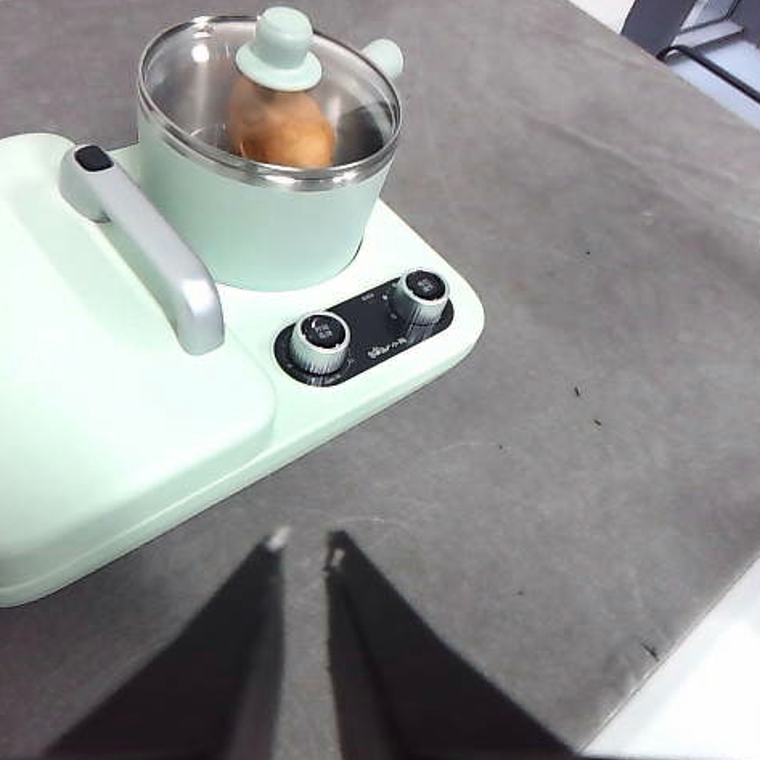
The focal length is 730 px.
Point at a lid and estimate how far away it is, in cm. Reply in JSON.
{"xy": [195, 66], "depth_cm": 45.6}
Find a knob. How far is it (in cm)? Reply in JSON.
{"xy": [320, 336], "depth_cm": 42.2}
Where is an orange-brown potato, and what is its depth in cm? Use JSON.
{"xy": [278, 127], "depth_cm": 42.8}
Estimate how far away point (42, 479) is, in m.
0.320
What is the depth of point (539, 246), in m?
0.629
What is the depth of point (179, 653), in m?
0.084
